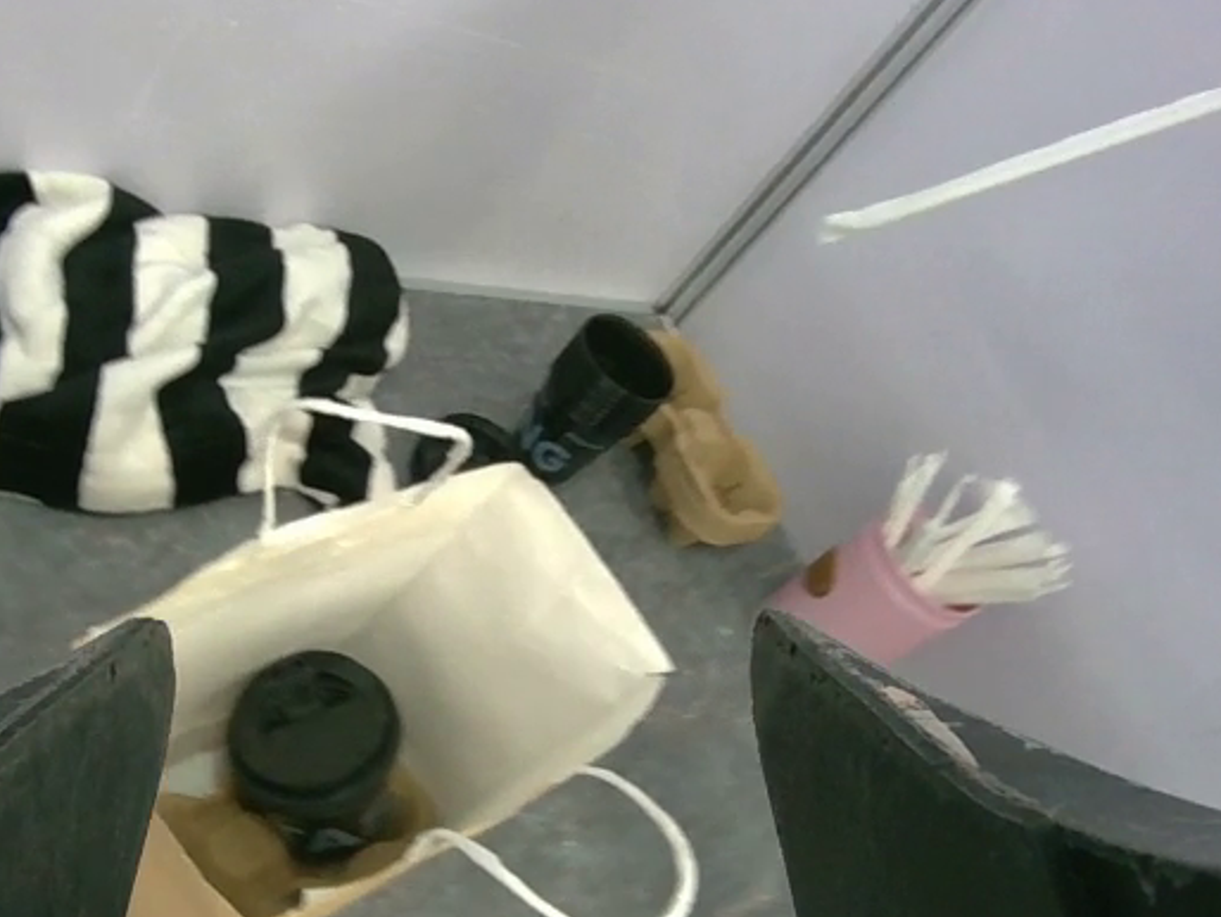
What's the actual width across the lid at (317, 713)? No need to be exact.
About 85 mm.

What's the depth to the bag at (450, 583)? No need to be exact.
About 517 mm.

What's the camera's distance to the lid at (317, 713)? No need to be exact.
About 522 mm.

